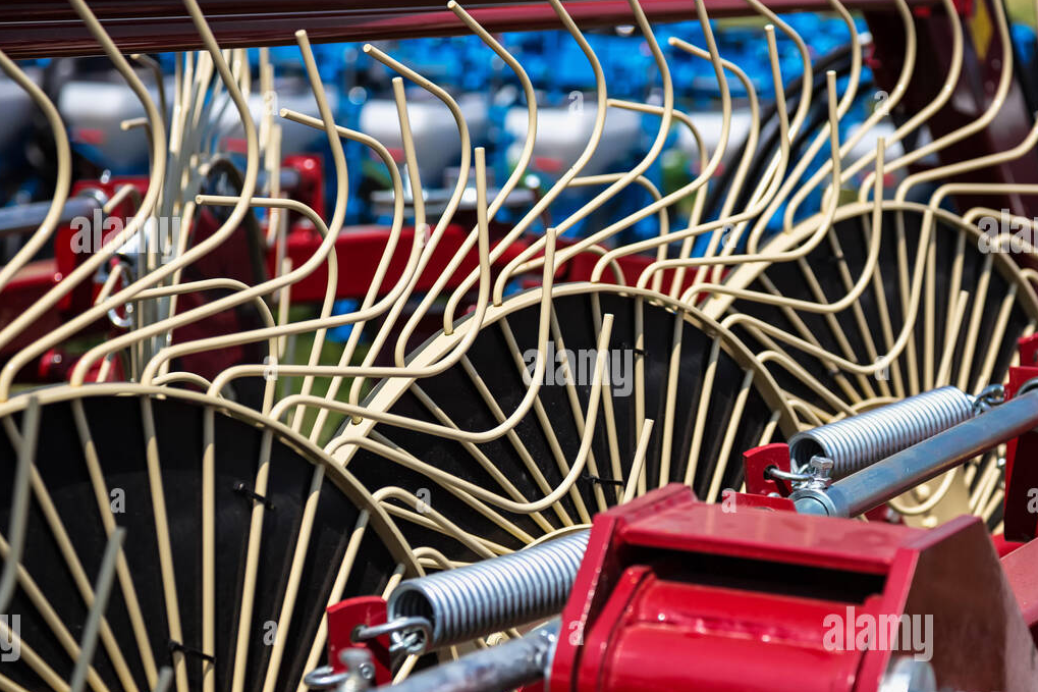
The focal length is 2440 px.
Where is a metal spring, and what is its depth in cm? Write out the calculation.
Position in the image: (489, 592)
Edges: (393, 635), (585, 550)
Size in the image = √((585 - 393)² + (635 - 550)²) = 210 px
True size ≈ 18.1 cm
Distance = focal length · true size / size in the image = 2440 · 18.1 / 210 = 210.3 cm
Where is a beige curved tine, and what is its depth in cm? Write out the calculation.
Position in the image: (106, 247)
Edges: (3, 397), (134, 71)
Size in the image = √((134 - 3)² + (397 - 71)²) = 351 px
True size ≈ 33.2 cm
Distance = focal length · true size / size in the image = 2440 · 33.2 / 351 = 230.8 cm
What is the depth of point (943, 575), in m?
1.959
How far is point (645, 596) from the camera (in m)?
1.971
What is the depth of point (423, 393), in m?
2.678
